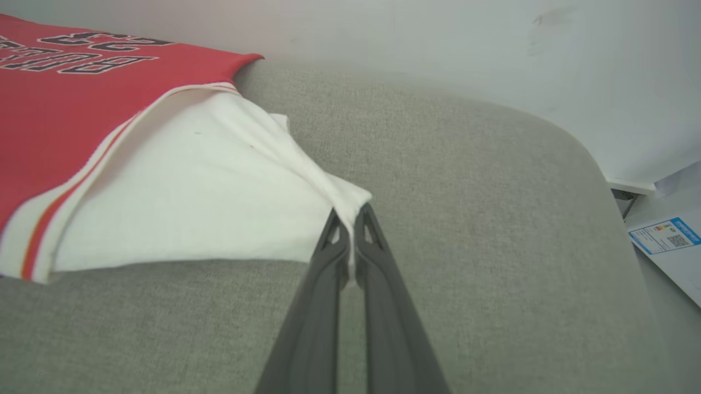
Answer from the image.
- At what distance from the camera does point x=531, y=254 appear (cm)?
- 20.5 cm.
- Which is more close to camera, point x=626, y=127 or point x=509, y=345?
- Point x=509, y=345.
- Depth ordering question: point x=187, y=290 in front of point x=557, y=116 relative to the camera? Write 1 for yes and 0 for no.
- 1
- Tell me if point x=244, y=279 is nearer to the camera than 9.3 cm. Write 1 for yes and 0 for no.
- 0
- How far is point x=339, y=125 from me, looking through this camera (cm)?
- 23.8 cm.
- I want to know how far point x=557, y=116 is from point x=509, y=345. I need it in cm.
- 51.3 cm.
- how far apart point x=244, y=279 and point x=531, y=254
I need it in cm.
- 20.8 cm.
